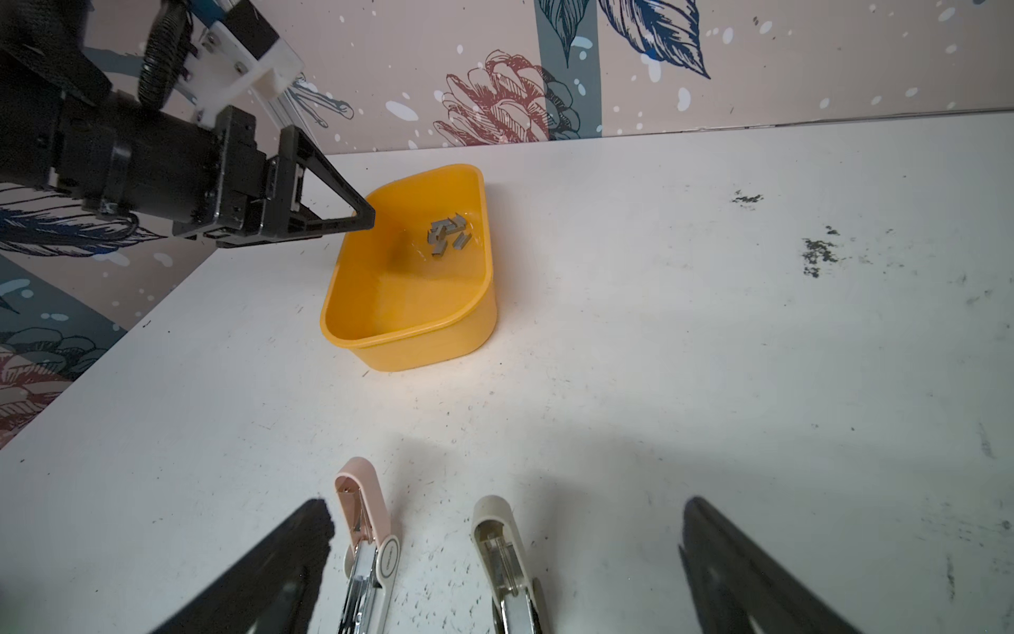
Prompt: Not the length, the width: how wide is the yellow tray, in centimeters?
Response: I'd say 16.9 centimetres.

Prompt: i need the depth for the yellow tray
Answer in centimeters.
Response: I'd say 40.0 centimetres.

